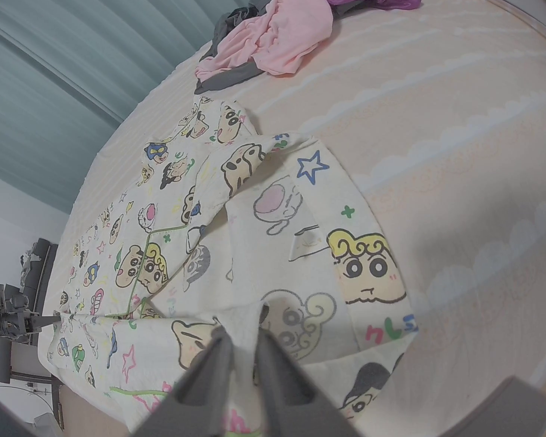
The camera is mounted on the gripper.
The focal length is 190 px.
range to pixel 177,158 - 0.240 metres
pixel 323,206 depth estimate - 0.122 metres
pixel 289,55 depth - 0.212 metres
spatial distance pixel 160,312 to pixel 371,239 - 0.172 metres
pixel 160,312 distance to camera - 0.140 metres
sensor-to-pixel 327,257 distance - 0.107 metres
